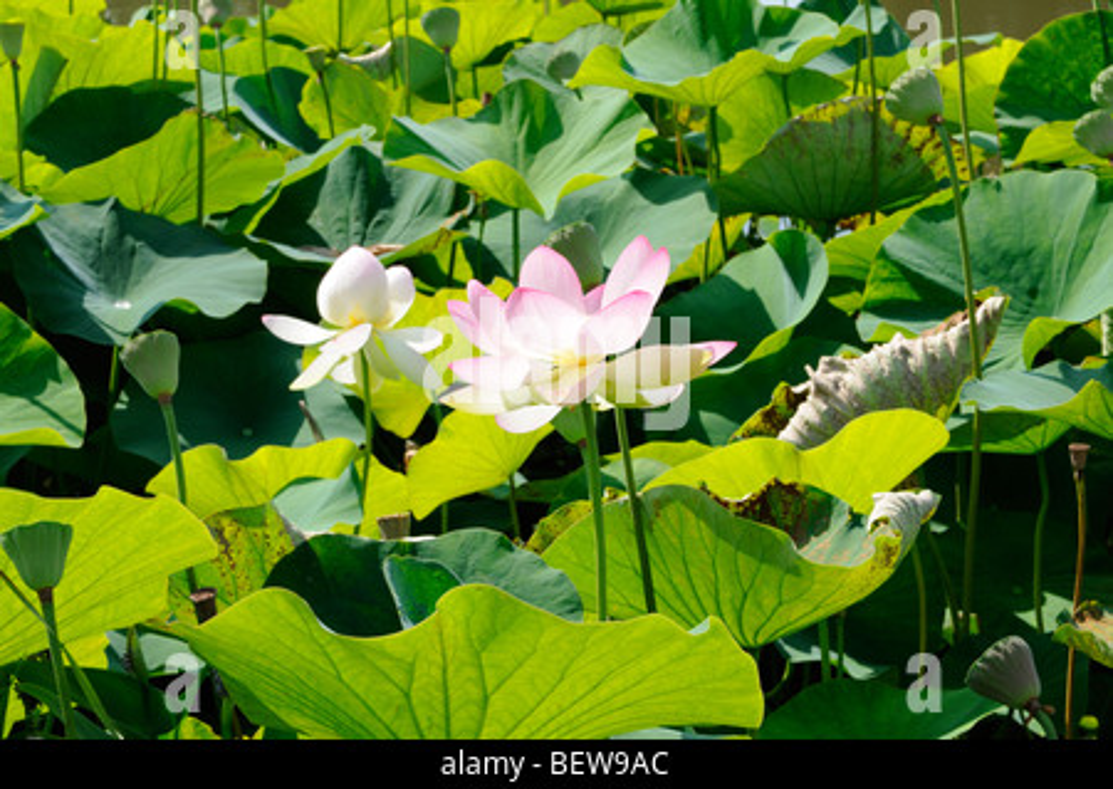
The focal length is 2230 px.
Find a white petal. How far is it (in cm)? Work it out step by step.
Pixel: (295, 330)
Opposite edges: (263, 322), (332, 337)
Apparent span = sqrt((332 - 263)^2 + (337 - 322)^2) = 71 px
True span: about 6.7 cm
Depth = focal length * true span / apparent span = 2230 * 6.7 / 71 = 210.4 cm
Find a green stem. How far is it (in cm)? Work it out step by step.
Pixel: (594, 503)
Opposite edges: (587, 404), (604, 619)
Apparent span = sqrt((604 - 587)^2 + (619 - 404)^2) = 216 px
True span: about 16.9 cm
Depth = focal length * true span / apparent span = 2230 * 16.9 / 216 = 174.5 cm
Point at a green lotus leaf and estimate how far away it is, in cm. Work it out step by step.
Pixel: (476, 673)
Opposite edges: (174, 629), (758, 683)
Apparent span = sqrt((758 - 174)^2 + (683 - 629)^2) = 586 px
True span: about 44.5 cm
Depth = focal length * true span / apparent span = 2230 * 44.5 / 586 = 169.3 cm
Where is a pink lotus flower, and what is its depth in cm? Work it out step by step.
Pixel: (570, 342)
Opposite edges: (451, 364), (730, 342)
Apparent span = sqrt((730 - 451)^2 + (364 - 342)^2) = 280 px
True span: about 21.6 cm
Depth = focal length * true span / apparent span = 2230 * 21.6 / 280 = 172.0 cm
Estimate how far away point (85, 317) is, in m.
2.747
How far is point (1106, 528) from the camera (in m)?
2.497
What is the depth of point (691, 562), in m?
1.905
